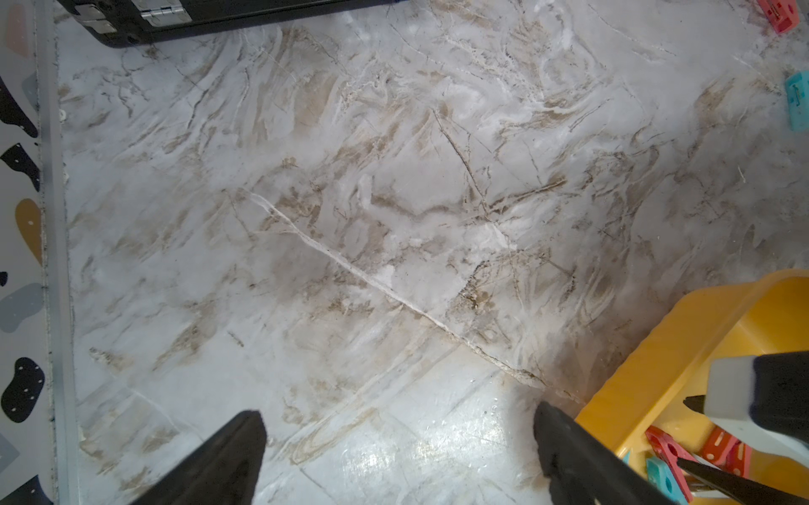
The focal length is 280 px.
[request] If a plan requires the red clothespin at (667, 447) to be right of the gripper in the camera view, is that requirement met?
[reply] yes
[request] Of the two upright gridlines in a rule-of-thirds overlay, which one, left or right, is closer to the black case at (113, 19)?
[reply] left
